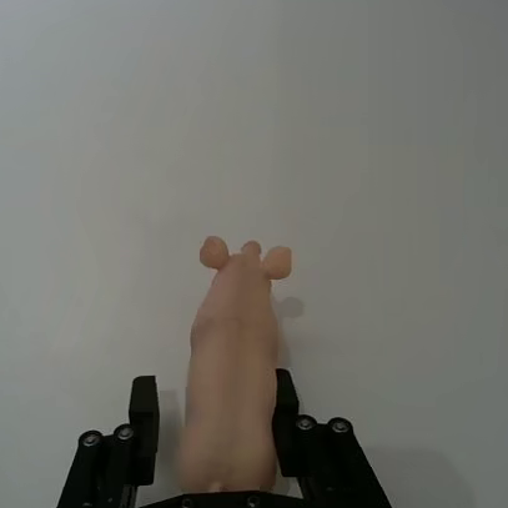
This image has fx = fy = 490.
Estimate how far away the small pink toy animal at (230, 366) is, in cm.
15.8
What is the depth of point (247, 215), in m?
0.23
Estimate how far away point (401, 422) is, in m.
0.18
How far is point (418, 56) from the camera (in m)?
0.27
